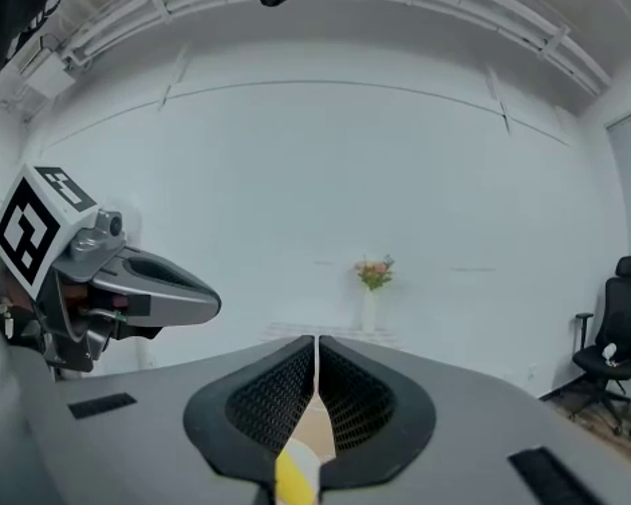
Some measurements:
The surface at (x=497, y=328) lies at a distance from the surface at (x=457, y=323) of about 11.7 inches.
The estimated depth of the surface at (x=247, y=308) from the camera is 38.9 inches.
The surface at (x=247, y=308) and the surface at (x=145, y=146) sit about 51.3 inches from each other.
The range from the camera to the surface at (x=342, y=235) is 37.5 inches.
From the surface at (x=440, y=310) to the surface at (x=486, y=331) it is 14.0 inches.
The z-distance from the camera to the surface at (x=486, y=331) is 34.7 inches.
